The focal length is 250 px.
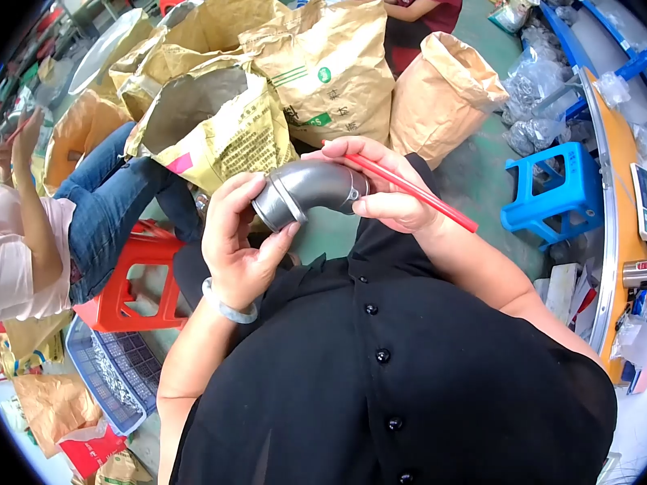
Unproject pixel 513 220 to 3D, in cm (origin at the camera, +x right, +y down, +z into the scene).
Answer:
(88.9, -10.5, 91.1)

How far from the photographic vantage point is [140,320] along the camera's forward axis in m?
0.74

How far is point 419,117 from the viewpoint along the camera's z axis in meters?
0.66

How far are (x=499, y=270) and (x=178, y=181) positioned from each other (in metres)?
0.69

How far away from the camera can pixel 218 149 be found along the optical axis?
0.45 m

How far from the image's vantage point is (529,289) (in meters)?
0.24

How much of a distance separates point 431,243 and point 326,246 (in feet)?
2.28

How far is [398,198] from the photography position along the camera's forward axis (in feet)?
0.68

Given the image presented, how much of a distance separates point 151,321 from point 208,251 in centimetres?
83.4

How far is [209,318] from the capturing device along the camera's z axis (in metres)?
0.23

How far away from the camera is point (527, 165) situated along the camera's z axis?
2.635 feet

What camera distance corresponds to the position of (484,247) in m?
0.25

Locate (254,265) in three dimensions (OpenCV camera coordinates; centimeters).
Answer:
(-6.0, 2.0, 20.8)

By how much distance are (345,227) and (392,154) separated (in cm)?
76.4

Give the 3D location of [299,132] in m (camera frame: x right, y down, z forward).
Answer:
(-0.080, -0.355, 0.743)

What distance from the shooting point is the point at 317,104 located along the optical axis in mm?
616

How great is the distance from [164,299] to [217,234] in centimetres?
75.4

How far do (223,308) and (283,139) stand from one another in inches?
19.40
